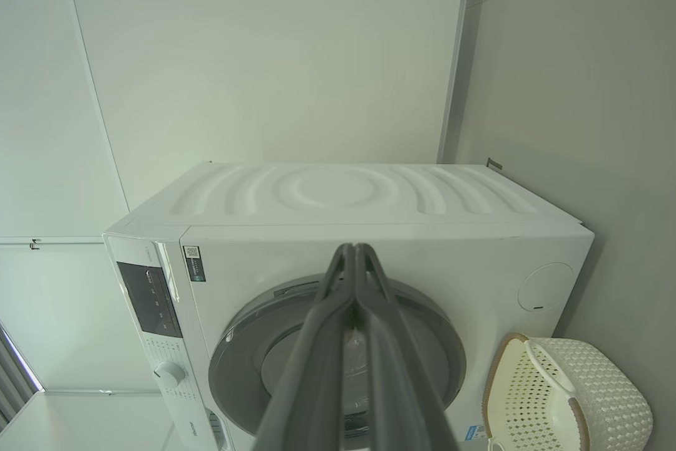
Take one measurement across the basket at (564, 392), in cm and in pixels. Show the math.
Actual size ~ 26.3 cm
Opposite edges: (484, 392), (638, 392)
Size in pixels = 638 - 484 = 154 px
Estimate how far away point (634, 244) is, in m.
0.476
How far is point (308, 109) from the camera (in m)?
1.012
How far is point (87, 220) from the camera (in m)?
1.153
